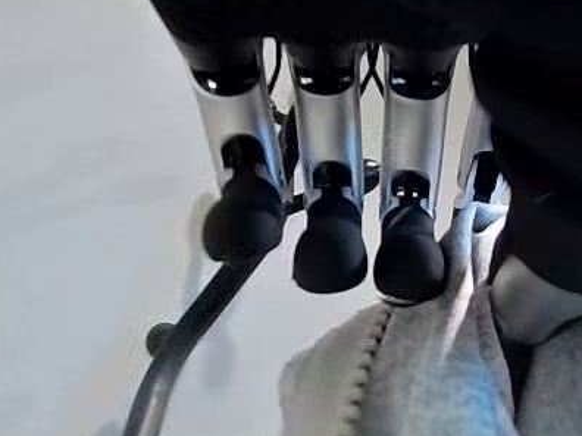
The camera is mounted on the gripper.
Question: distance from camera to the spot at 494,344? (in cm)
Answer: Around 8.6 centimeters.

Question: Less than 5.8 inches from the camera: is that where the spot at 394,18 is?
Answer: Yes.

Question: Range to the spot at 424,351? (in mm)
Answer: Around 89 millimeters.

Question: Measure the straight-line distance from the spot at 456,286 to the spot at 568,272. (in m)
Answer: Around 0.027 meters.

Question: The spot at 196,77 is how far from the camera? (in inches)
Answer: Around 4.8 inches.

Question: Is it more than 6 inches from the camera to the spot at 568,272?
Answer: No.

